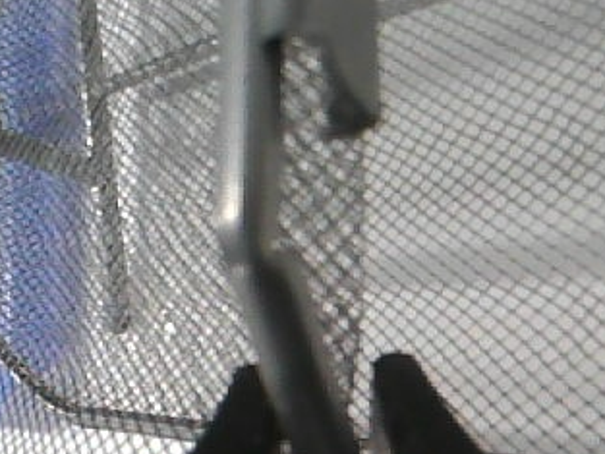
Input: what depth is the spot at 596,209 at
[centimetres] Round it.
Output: 21 centimeters
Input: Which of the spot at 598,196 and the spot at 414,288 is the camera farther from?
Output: the spot at 414,288
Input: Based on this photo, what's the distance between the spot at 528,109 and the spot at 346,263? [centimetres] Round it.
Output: 14 centimeters
